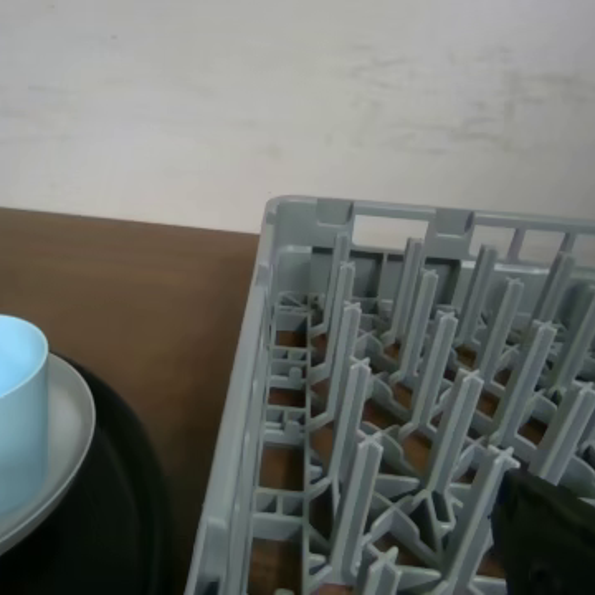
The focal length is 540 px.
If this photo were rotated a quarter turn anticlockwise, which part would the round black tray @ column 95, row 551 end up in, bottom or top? bottom
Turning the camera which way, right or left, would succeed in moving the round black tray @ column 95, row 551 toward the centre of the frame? left
